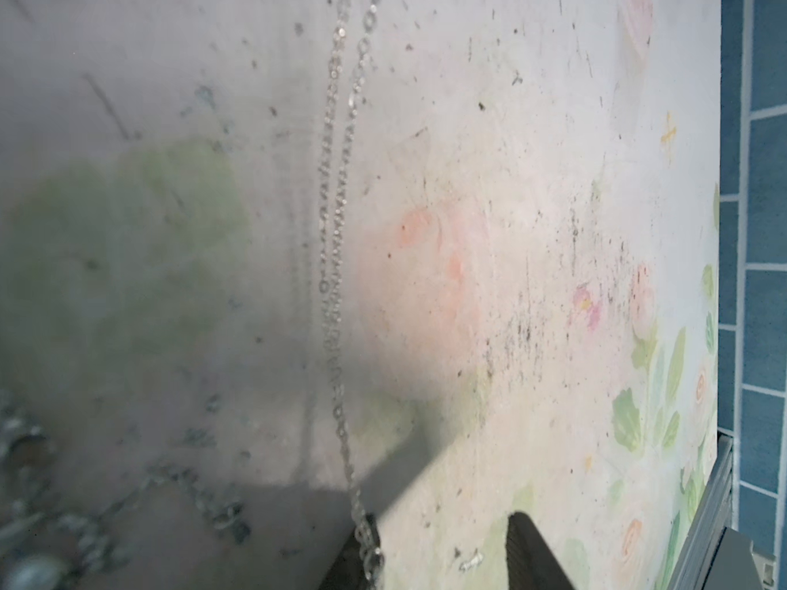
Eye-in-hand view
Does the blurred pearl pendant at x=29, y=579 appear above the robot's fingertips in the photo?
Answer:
No.
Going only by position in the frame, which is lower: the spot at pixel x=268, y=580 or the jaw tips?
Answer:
In the frame, the spot at pixel x=268, y=580 appears lower than the jaw tips.
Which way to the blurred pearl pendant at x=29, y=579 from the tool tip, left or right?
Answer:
That's left.
